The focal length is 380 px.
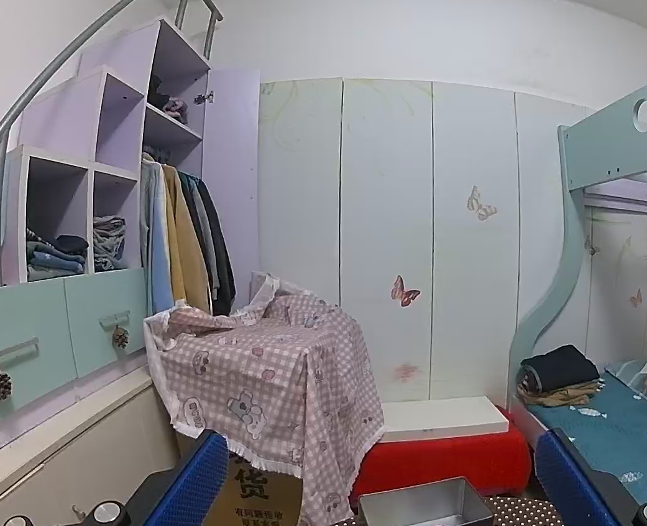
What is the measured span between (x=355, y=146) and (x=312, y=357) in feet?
3.44

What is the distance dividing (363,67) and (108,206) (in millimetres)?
1232

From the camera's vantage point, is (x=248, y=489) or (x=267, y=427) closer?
(x=267, y=427)

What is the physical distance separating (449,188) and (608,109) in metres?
0.78

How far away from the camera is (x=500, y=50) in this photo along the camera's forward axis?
1.56 meters

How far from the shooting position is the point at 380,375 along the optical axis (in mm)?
1645

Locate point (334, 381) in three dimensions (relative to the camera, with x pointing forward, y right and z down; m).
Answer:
(1.064, 0.028, 0.337)

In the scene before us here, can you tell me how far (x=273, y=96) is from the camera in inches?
65.85

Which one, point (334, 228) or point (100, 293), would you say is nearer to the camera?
point (100, 293)

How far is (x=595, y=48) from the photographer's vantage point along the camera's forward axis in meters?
1.50

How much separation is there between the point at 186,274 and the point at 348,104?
1018 mm

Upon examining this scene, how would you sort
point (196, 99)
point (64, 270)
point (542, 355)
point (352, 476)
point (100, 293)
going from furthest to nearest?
point (196, 99)
point (542, 355)
point (352, 476)
point (100, 293)
point (64, 270)

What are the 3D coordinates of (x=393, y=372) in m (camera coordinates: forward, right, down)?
(1.640, 0.306, 0.484)

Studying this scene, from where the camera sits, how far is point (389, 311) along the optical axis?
1640 millimetres

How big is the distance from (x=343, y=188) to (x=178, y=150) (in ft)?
2.54

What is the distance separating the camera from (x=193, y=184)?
4.682 feet

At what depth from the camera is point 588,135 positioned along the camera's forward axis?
126.4 centimetres

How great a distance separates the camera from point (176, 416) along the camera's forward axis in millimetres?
910

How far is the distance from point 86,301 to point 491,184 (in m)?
1.59

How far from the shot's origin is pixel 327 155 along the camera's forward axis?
1655 millimetres

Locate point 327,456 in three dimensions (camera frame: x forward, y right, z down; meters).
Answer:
(0.853, 0.000, 0.466)

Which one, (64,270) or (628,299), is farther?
(628,299)

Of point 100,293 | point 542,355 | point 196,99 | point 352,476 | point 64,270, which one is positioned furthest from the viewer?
point 196,99
